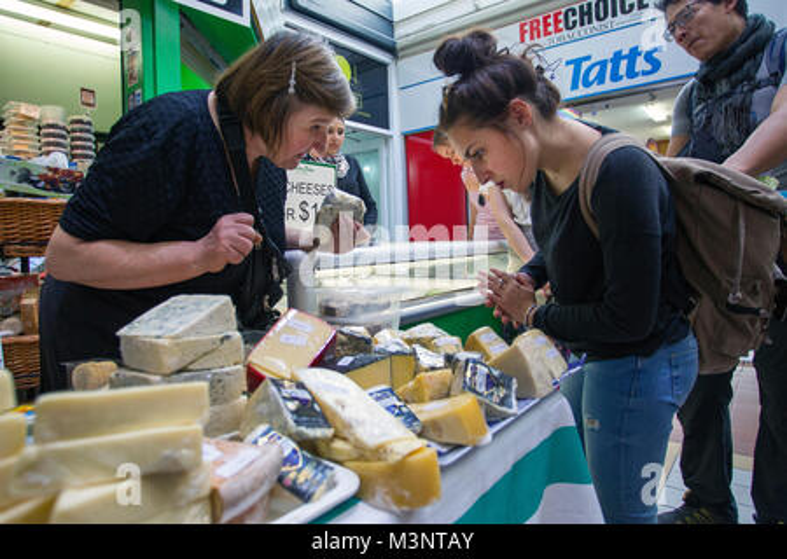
Operator: How far off is the woman with glasses on head at (581, 264) from whoever took this picture?
Robot: 114.7 centimeters.
Operator: Could you tell me the width of the woman with glasses on head at (581, 264)?
Robot: 39.0 centimeters.
